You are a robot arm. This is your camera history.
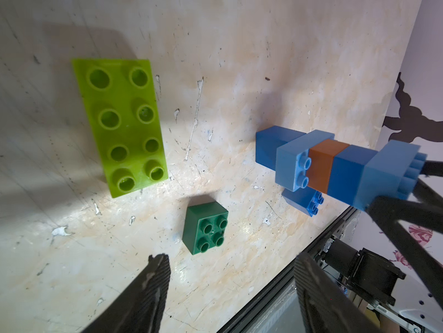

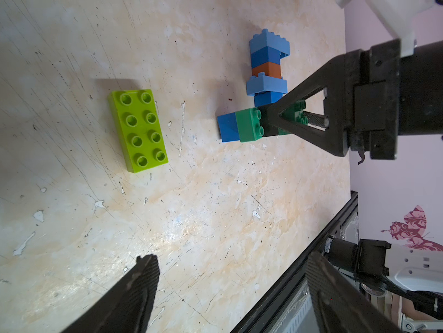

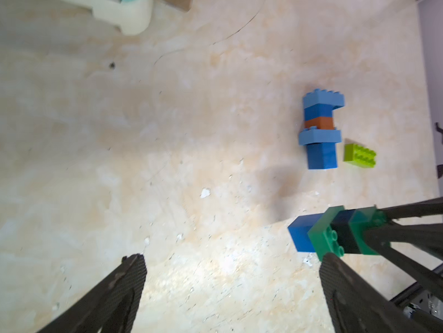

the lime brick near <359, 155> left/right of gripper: right
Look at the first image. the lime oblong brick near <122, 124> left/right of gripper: left
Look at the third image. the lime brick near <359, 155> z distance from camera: 13.4 inches
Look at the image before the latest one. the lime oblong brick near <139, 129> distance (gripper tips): 4.9 inches
